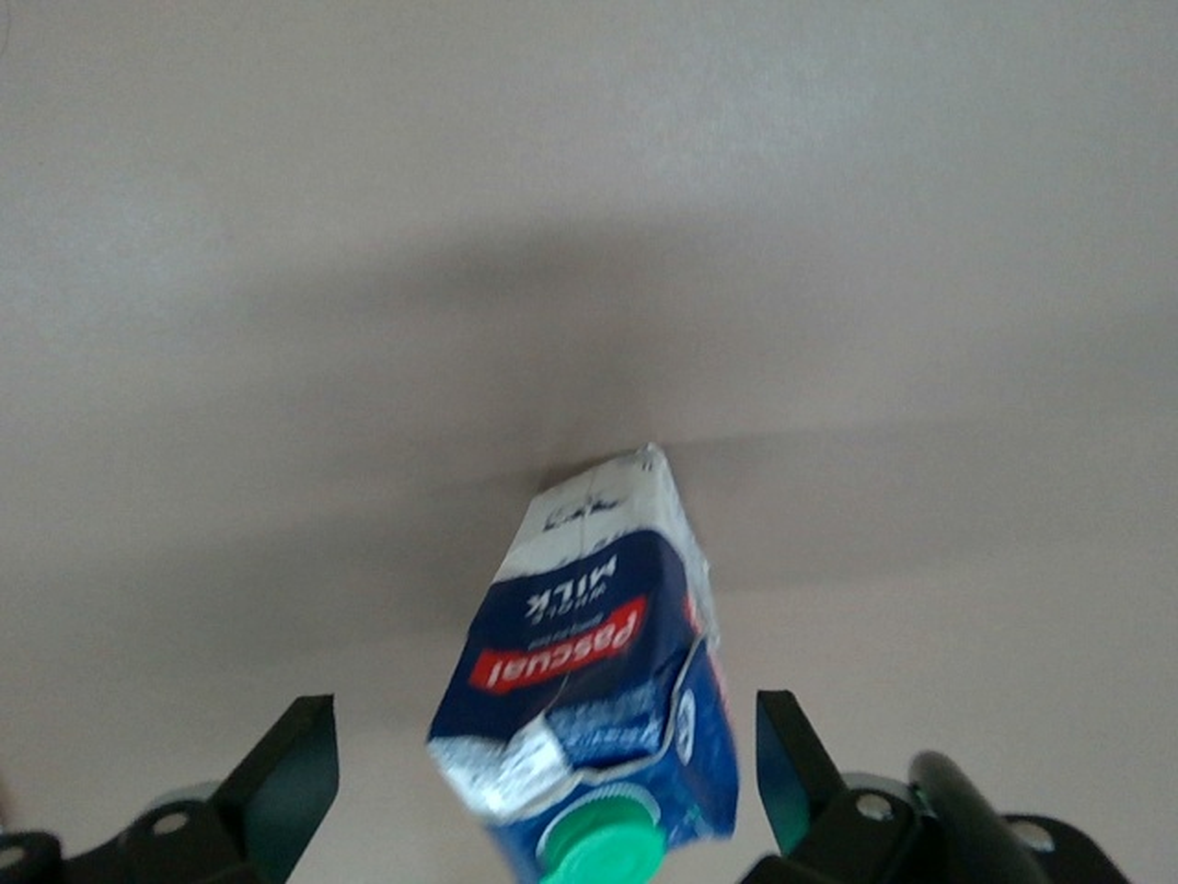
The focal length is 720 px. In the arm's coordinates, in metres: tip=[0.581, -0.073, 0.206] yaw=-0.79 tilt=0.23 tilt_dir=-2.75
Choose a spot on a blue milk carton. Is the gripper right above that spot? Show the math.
Blue milk carton: pixel (582, 732)
Where the gripper would land: (603, 430)
Offset right in the image: about 0.008 m (measured parallel to the ground, though from here the point appears left of the landing spot)
Offset up in the image: about -0.016 m
Image right, in the arm's axes = (cos(yaw), sin(yaw)) = (cos(-0.79), sin(-0.79)) = (0.704, -0.710)
Image up, in the arm's axes = (-sin(yaw), cos(yaw)) = (0.710, 0.704)
Move = offset right * image right + offset up * image up = 0.008 * (0.704, -0.710) + (-0.016) * (0.710, 0.704) = (-0.006, -0.017) m
New position = tip + move = (0.581, -0.073) + (-0.006, -0.017) = (0.575, -0.090) m
Length of the move = sqrt((-0.006)^2 + (-0.017)^2) = 0.018 m
Lined up (within 0.02 m)? 0.018 < 0.02, so yes
